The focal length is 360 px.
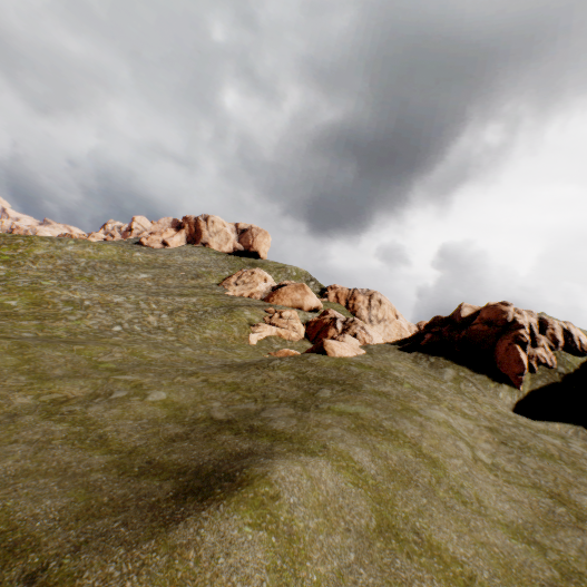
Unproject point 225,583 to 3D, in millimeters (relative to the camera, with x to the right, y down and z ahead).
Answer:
(-994, 4333, 5474)

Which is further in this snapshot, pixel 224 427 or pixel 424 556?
pixel 224 427

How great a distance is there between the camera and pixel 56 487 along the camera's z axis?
8.43 metres

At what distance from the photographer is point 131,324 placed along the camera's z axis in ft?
118

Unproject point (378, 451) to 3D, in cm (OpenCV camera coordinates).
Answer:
(256, 476, 1062)

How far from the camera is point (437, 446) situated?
1192cm

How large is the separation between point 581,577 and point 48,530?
36.0 feet

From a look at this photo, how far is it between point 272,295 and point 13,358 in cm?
4201

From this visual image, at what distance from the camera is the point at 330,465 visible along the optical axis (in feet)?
29.4

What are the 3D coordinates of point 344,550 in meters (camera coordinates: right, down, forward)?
(0.99, 4.89, 6.79)

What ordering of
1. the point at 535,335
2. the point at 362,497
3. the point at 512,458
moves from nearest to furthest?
the point at 362,497
the point at 512,458
the point at 535,335

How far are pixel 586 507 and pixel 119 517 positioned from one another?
12924mm

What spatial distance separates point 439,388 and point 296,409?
30.4 feet

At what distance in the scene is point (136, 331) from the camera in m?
34.0

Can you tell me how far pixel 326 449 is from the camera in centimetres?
992

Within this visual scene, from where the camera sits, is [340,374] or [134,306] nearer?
[340,374]

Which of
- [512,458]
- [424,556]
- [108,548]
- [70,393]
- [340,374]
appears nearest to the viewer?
[108,548]

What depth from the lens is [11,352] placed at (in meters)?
19.7

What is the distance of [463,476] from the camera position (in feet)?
35.2

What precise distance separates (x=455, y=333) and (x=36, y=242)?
69594 mm

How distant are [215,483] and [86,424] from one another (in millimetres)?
7239

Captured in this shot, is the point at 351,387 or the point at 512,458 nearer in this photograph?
the point at 512,458

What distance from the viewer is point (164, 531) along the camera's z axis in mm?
6159
